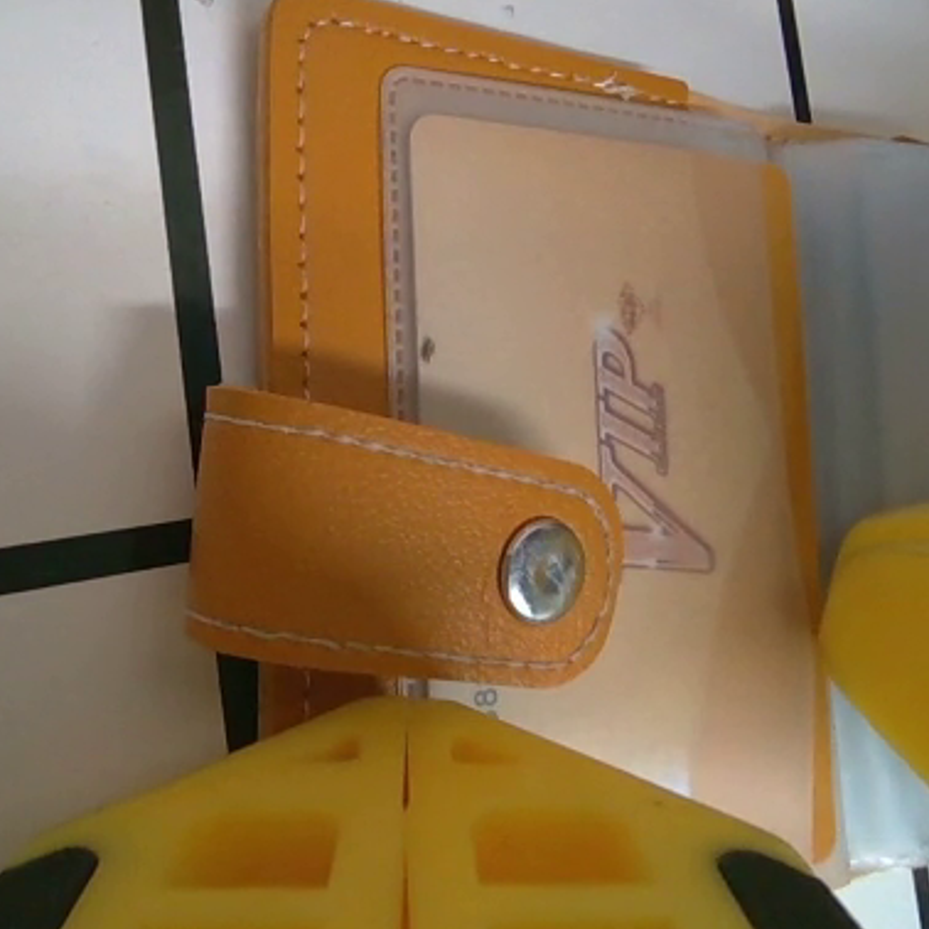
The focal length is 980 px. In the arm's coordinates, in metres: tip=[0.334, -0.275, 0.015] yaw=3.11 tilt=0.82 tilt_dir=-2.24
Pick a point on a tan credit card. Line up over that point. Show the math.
Tan credit card: at (598, 286)
Spot straight below the gripper: (377, 736)
Gap right in the picture ≈ 0.022 m
Gap up in the picture ≈ 0.048 m
Picture right, in the arm's axes = (cos(yaw), sin(yaw)) = (cos(3.11), sin(3.11)) = (-1.000, 0.032)
Picture up, in the arm's axes = (-sin(yaw), cos(yaw)) = (-0.032, -1.000)
Move = gap right · picture right + gap up · picture up = 0.022 · (-1.000, 0.032) + 0.048 · (-0.032, -1.000) = (-0.024, -0.047) m
Goal = tip + move = (0.334, -0.275) + (-0.024, -0.047) = (0.310, -0.322) m
Length of the move = √((-0.024)² + (-0.047)²) = 0.053 m
Lined up before moving (within 0.02 m)? 0.053 ≥ 0.02, so no
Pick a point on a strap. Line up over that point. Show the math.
Strap: at (357, 532)
Spot straight below the gripper: (377, 736)
Gap right in the picture ≈ -0.013 m
Gap up in the picture ≈ 0.021 m
Picture right, in the arm's axes = (cos(yaw), sin(yaw)) = (cos(3.11), sin(3.11)) = (-1.000, 0.032)
Picture up, in the arm's axes = (-sin(yaw), cos(yaw)) = (-0.032, -1.000)
Move = gap right · picture right + gap up · picture up = -0.013 · (-1.000, 0.032) + 0.021 · (-0.032, -1.000) = (0.012, -0.021) m
Goal = tip + move = (0.334, -0.275) + (0.012, -0.021) = (0.346, -0.296) m
Length of the move = √(0.012² + (-0.021)²) = 0.024 m
Lined up before moving (within 0.02 m)? 0.024 ≥ 0.02, so no
